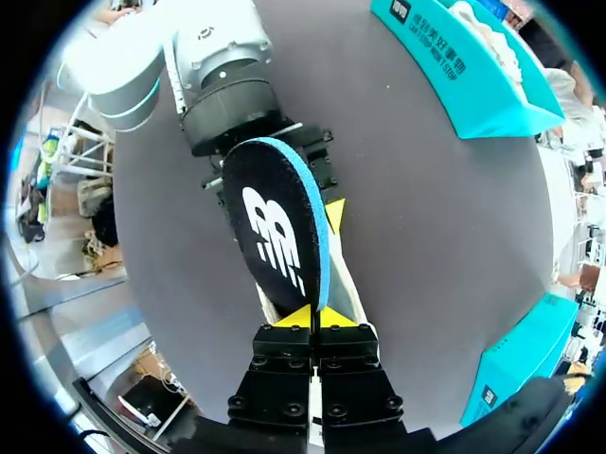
What's the distance from my viewpoint to the surface at (412, 178)? Reply in plain English.
Answer: About 232 mm from the camera.
What's the distance from my viewpoint to the surface at (421, 197)? Reply in plain English.
Answer: About 234 mm from the camera.
What's the distance from my viewpoint to the surface at (397, 213)? Reply in plain English.
Answer: About 236 mm from the camera.
What's the distance from my viewpoint to the surface at (464, 125)? Reply in plain English.
Answer: About 201 mm from the camera.
What's the distance from my viewpoint to the surface at (344, 80)? Reply in plain English.
Answer: About 226 mm from the camera.
